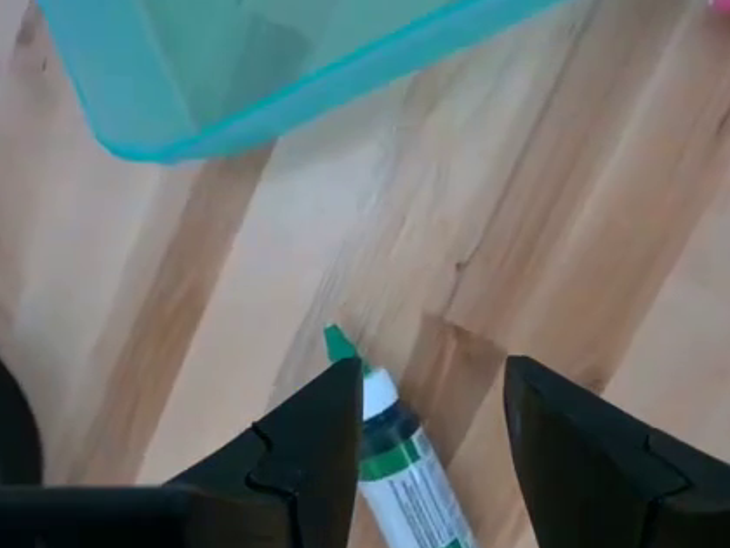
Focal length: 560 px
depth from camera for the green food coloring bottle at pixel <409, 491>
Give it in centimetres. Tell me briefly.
22.3 centimetres or so.
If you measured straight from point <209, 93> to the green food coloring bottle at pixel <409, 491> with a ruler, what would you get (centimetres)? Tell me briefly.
~18.9 centimetres
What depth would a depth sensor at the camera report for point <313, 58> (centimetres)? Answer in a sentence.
It's 24.3 centimetres away.
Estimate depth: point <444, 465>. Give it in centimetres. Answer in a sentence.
I'd estimate 25.4 centimetres.
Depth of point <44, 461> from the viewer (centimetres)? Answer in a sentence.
Point <44, 461> sits about 28.4 centimetres away.
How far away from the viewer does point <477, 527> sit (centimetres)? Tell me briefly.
Roughly 25.4 centimetres.
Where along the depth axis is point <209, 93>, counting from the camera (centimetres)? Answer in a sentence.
It's roughly 25.0 centimetres from the lens.
